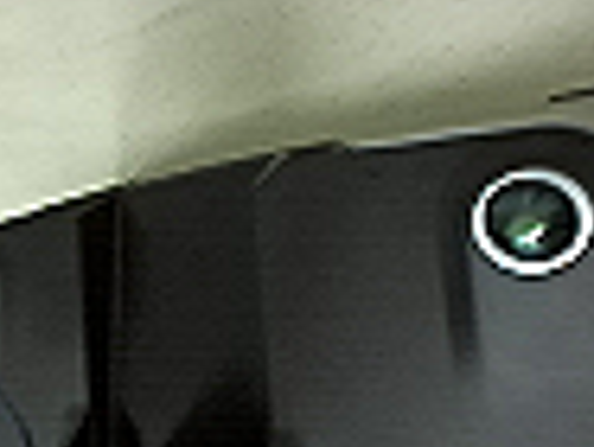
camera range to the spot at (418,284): 333 millimeters
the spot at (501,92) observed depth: 581 millimeters
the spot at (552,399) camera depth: 302 millimeters
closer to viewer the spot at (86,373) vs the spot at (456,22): the spot at (86,373)
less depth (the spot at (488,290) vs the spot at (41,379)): the spot at (488,290)
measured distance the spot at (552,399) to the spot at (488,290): 60 millimeters
